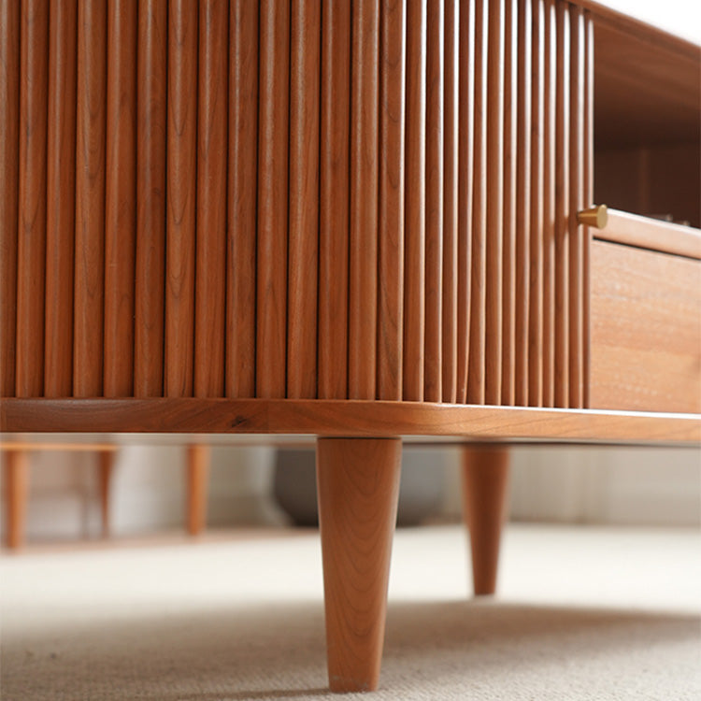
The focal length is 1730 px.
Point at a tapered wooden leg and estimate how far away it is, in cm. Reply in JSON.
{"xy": [356, 552], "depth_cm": 115.4}
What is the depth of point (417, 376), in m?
1.140
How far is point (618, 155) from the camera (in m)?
1.630
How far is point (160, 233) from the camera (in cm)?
110.8
